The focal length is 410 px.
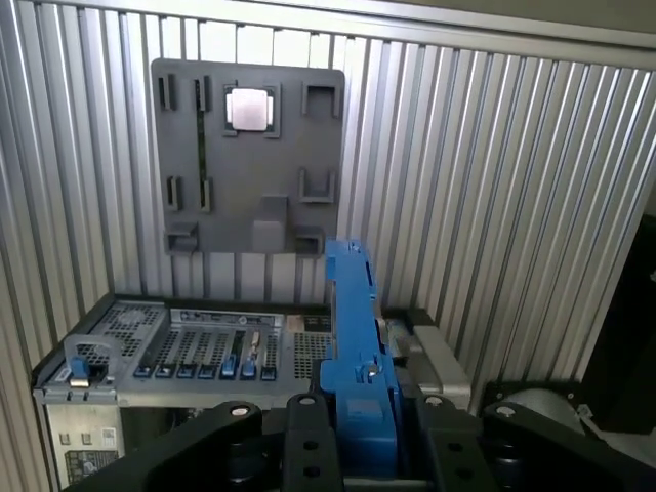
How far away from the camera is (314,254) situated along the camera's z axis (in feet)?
1.569

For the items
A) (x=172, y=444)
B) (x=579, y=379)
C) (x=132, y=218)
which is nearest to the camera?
(x=172, y=444)

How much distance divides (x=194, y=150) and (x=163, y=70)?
86 mm

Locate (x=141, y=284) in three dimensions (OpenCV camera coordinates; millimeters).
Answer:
(-233, 41, 509)

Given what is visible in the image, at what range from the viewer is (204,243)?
49.2 centimetres

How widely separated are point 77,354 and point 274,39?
37.1 cm

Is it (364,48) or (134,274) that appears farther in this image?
(134,274)

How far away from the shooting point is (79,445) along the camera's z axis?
0.392 m

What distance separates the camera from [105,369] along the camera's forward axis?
38.7 cm

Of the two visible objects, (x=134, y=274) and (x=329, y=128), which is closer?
(x=329, y=128)

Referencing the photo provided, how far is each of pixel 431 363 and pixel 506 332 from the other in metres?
0.208

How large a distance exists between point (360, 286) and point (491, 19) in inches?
15.61

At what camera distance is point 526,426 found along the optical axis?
106 mm

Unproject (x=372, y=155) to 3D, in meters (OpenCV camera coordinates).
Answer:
(0.054, -0.115, 0.483)

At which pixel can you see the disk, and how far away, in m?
(354, 319), 0.180 m

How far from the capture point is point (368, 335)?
168 millimetres

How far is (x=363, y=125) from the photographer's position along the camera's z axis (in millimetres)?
468

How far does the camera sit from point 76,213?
0.472 m
